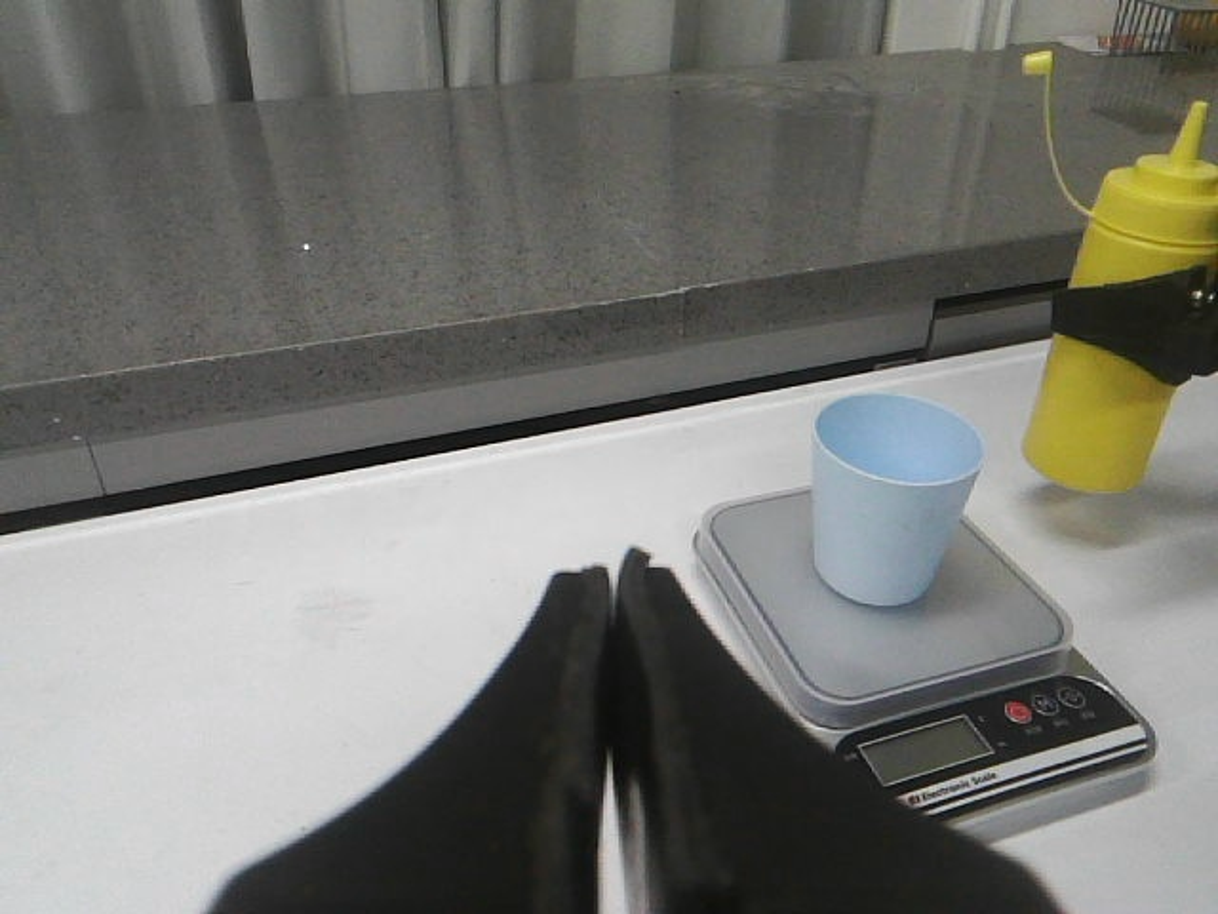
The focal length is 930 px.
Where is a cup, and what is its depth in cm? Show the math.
Location: (889, 494)
Opposite edges: (894, 607), (900, 397)
Apparent size = sqrt((900 - 894)^2 + (607 - 397)^2) = 210 px
Physical size ≈ 10.2 cm
Distance from the camera = focal length * physical size / apparent size = 930 * 10.2 / 210 = 45.2 cm
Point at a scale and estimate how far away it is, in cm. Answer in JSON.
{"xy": [916, 636], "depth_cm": 43.7}
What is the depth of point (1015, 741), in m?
0.406
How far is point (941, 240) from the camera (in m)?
0.694
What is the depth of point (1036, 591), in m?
0.461
